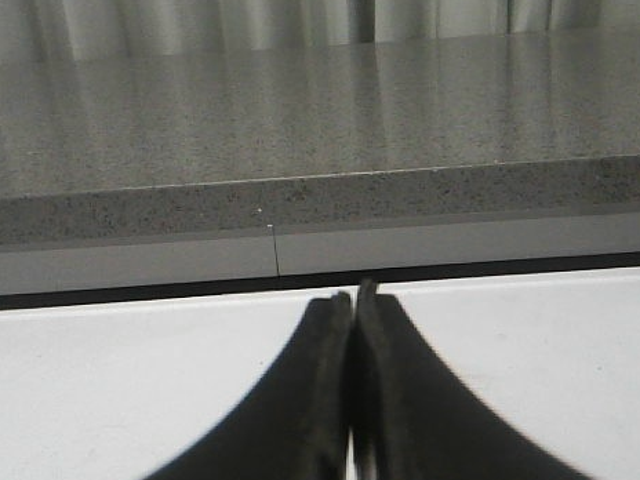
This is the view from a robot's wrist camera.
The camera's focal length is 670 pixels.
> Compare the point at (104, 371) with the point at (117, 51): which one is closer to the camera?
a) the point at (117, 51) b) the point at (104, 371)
b
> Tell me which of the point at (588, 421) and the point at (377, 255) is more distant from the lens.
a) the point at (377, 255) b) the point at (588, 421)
a
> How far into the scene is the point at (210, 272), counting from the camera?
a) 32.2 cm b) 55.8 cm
b
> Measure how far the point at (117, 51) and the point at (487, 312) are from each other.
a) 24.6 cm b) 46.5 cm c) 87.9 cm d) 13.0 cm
c
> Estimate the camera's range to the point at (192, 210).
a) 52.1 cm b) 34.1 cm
a
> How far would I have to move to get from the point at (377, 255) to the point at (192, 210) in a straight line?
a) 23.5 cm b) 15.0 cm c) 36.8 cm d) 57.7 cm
b
